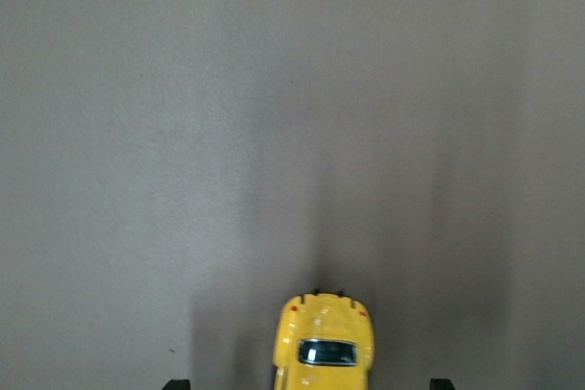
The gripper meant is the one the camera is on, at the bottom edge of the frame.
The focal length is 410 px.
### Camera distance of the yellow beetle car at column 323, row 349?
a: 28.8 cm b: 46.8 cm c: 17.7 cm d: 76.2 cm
c

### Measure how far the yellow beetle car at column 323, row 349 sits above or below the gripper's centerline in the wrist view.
Up 1.0 cm

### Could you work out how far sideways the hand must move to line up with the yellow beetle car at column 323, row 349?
Right 0.5 cm

